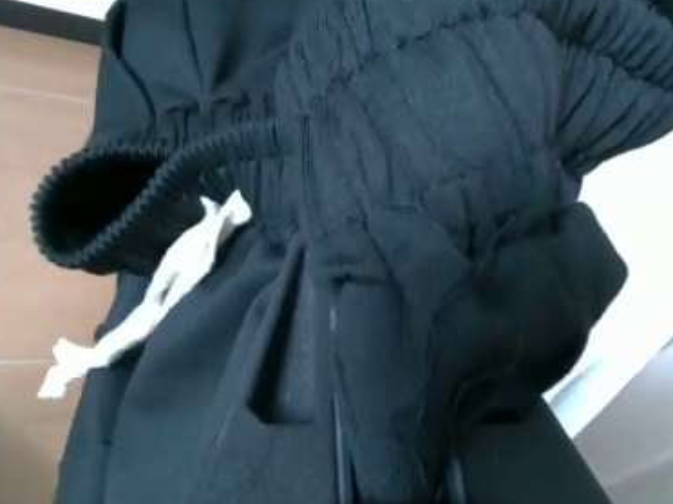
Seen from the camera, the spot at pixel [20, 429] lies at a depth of 4 feet.
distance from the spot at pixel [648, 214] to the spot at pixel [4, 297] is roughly 4 feet
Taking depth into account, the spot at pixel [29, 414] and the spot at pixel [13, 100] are 3 feet apart.
